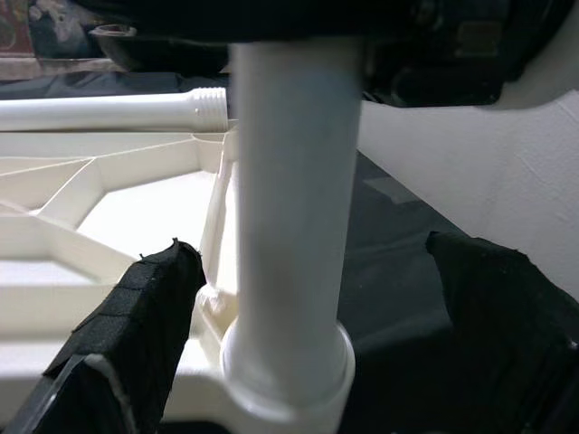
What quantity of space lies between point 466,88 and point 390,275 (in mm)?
194

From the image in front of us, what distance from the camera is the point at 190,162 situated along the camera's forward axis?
14.64 inches

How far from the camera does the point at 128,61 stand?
0.814 meters

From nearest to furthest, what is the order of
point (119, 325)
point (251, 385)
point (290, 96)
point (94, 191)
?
1. point (119, 325)
2. point (290, 96)
3. point (251, 385)
4. point (94, 191)

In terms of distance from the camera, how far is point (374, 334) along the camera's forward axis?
210 mm

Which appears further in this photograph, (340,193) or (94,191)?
(94,191)

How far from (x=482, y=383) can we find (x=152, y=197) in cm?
29.4

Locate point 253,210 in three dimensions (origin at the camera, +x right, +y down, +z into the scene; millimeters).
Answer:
(-12, -2, 108)

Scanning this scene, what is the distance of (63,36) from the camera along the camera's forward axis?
94.1 centimetres

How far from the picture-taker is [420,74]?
0.073 m

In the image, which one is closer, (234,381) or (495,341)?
(495,341)

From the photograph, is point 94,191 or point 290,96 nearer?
point 290,96

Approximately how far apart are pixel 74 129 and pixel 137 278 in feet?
1.327

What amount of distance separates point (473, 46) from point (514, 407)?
0.221 ft

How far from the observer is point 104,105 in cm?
41.8

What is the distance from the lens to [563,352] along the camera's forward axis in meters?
0.060

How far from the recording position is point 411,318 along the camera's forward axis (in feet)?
0.730

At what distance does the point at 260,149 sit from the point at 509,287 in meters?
0.066

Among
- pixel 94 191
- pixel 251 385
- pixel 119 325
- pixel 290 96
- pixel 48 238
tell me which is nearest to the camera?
pixel 119 325

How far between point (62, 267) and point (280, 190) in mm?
191

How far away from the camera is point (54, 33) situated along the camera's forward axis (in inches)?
36.73

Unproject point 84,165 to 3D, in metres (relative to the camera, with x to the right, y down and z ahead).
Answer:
(-0.176, -0.044, 0.307)

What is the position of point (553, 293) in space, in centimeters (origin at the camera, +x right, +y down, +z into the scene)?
(4.7, 1.4, 6.7)
